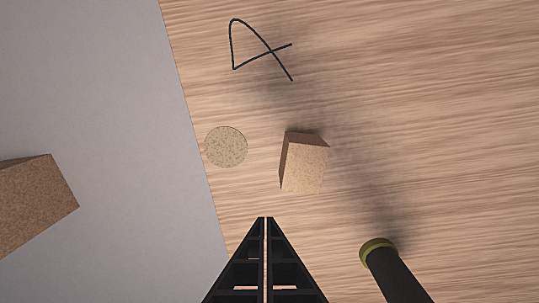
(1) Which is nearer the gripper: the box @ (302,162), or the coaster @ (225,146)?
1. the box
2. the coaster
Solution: 1
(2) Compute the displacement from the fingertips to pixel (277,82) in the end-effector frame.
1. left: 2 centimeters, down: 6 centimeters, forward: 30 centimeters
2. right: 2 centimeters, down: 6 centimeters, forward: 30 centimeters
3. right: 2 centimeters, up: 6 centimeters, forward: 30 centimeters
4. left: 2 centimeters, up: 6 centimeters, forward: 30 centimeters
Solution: 3
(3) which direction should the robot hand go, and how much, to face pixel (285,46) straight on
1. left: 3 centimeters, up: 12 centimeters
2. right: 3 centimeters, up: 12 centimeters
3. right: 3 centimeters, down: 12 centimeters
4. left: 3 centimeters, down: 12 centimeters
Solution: 2
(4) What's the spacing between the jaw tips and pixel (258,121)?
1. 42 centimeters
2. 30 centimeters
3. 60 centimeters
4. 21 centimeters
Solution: 2
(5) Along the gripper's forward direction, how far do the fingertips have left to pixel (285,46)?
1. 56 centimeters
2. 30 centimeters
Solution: 2
